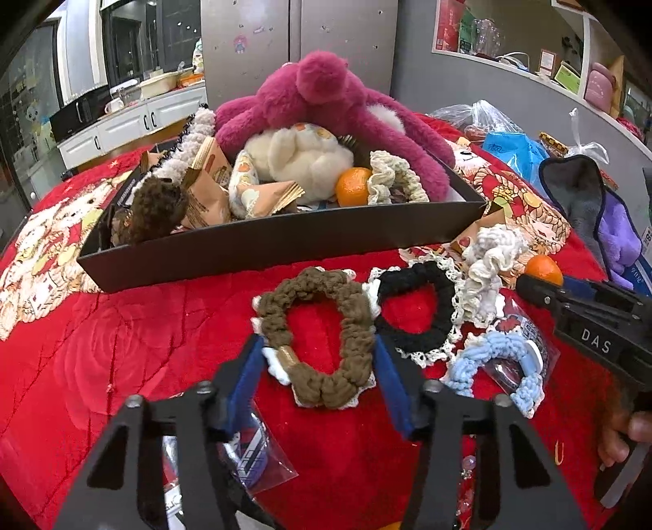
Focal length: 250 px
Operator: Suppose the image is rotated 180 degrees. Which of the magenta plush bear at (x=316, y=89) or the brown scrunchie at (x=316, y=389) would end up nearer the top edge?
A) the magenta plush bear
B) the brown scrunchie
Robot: B)
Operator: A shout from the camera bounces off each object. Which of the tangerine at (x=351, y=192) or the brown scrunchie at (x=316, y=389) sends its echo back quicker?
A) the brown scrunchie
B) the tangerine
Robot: A)
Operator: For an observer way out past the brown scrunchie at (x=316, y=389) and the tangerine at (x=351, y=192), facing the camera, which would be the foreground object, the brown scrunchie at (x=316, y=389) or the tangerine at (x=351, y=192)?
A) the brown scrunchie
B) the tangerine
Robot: B)
